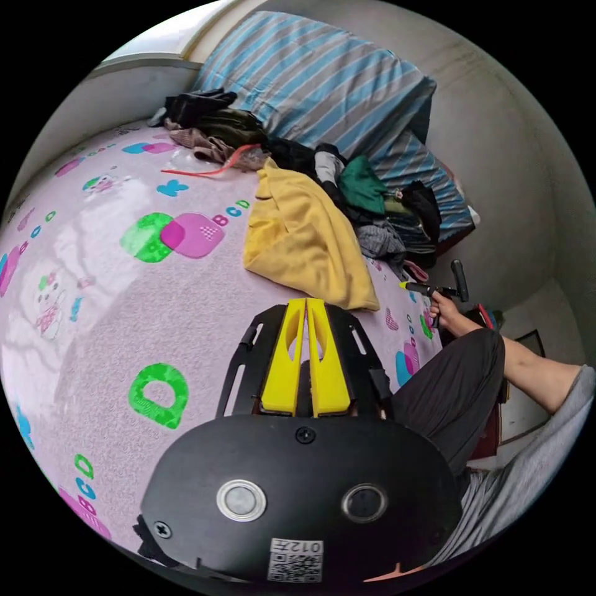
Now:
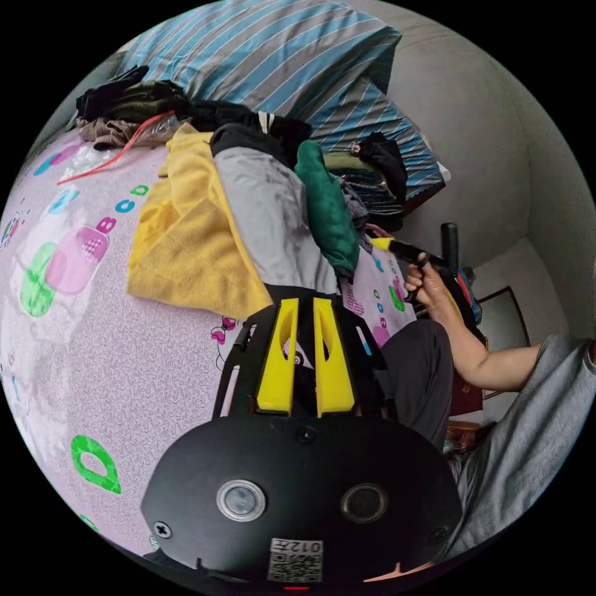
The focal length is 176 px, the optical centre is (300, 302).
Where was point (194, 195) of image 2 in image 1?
[295, 217]
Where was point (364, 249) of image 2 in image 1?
[401, 281]
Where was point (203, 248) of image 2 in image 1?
[305, 251]
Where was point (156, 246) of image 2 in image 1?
[278, 243]
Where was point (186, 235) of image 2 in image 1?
[296, 241]
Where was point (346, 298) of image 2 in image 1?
[387, 315]
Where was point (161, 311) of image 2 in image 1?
[268, 287]
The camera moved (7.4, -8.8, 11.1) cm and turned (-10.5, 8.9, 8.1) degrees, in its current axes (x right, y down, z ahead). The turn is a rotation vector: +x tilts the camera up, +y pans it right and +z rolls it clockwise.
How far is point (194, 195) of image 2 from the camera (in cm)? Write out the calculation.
Match in image 1: (295, 217)
Lens distortion: too large to triangulate
Estimated depth: about 23.6 cm
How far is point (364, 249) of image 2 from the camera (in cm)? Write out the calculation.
Match in image 1: (401, 281)
Lens distortion: too large to triangulate
Estimated depth: about 73.5 cm
